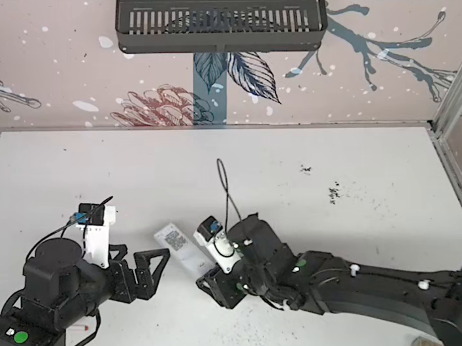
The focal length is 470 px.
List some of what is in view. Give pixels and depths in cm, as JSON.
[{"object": "black hanging basket shelf", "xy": [151, 17], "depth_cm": 97.7}]
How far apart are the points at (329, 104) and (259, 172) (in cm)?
28.6
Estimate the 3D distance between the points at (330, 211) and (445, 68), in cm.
46.5
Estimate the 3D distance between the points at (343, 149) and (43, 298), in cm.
88.3
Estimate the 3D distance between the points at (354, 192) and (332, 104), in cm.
26.8
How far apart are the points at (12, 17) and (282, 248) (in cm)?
78.0
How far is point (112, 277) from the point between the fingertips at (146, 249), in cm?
10.2
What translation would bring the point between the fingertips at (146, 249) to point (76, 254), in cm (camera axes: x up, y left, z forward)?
2.4, 7.1, -17.9
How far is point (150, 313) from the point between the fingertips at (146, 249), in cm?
21.6
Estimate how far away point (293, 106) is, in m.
1.251
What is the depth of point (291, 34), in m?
0.959
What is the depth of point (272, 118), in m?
1.275
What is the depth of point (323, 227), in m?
1.057
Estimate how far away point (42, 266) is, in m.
0.568
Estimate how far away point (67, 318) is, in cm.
61.8
